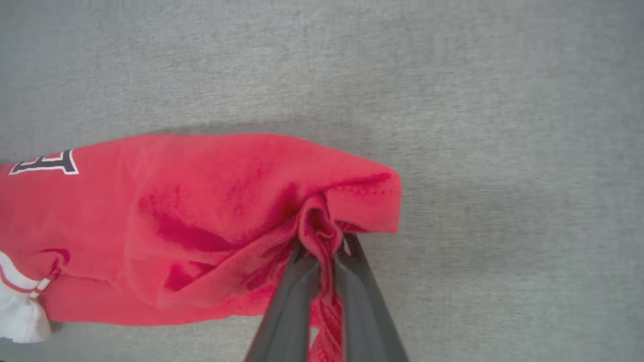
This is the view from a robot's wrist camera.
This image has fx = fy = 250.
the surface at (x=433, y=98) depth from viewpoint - 135 millimetres
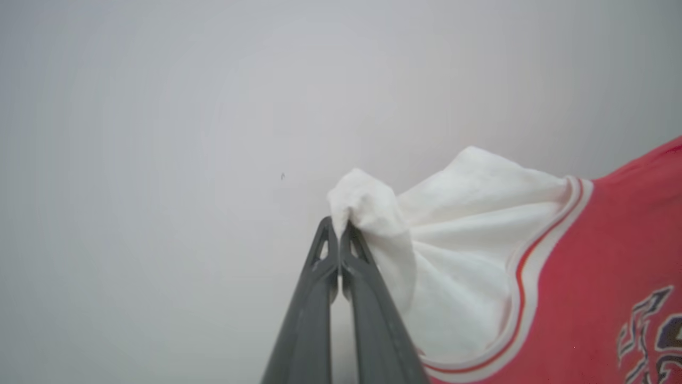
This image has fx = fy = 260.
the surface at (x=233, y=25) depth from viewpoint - 301 millimetres
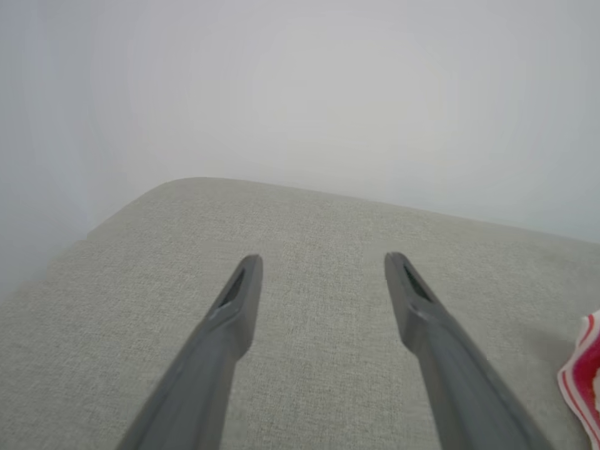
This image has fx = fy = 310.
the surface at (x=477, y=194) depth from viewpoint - 603 millimetres
